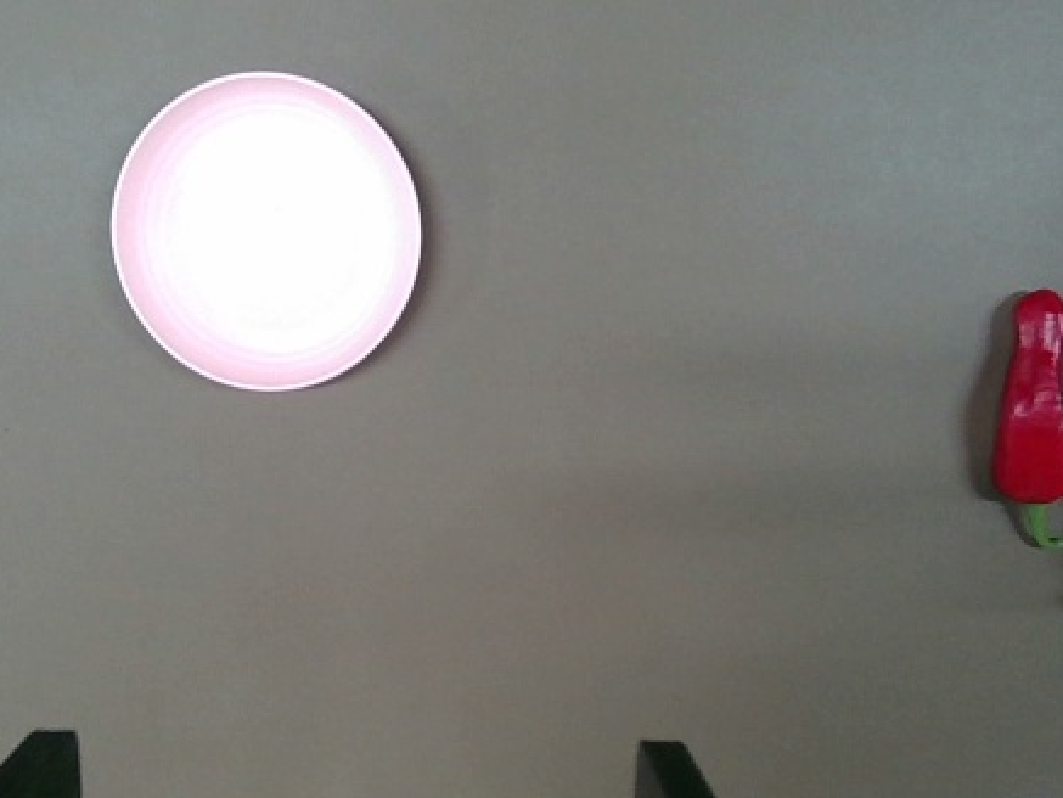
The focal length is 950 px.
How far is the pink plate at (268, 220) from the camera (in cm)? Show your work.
True span ~ 19.8 cm
Edge pixels: (266, 74), (266, 390)
Span in the image = 390 - 74 = 316 px
Depth = focal length * true span / span in the image = 950 * 19.8 / 316 = 59.5 cm
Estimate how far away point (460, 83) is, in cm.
59.4
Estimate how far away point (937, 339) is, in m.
0.612
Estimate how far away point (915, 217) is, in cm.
59.7
